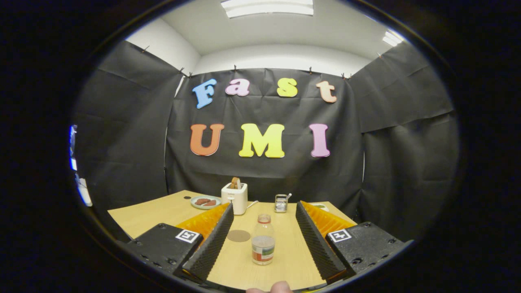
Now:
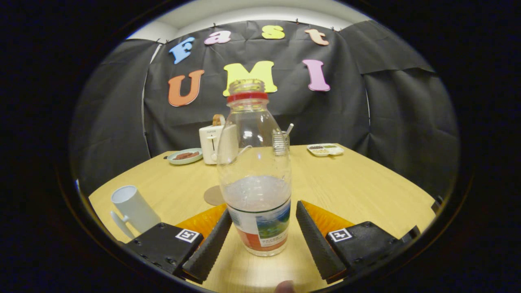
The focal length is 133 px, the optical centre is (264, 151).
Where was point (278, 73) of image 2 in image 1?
[287, 138]
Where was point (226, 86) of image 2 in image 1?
[242, 146]
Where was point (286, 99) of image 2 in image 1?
[291, 165]
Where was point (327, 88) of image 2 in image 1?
[327, 153]
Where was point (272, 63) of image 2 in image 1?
[282, 127]
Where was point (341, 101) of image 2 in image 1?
[338, 163]
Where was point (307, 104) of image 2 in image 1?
[308, 168]
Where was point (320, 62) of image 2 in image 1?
[325, 126]
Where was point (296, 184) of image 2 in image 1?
[285, 238]
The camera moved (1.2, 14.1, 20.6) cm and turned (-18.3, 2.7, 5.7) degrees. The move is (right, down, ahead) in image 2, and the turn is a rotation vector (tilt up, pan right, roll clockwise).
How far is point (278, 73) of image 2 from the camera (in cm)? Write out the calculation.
Match in image 1: (287, 138)
Lens distortion: too large to triangulate
Depth: about 70.9 cm
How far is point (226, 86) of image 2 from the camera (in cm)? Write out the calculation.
Match in image 1: (242, 146)
Lens distortion: too large to triangulate
Depth: about 73.4 cm
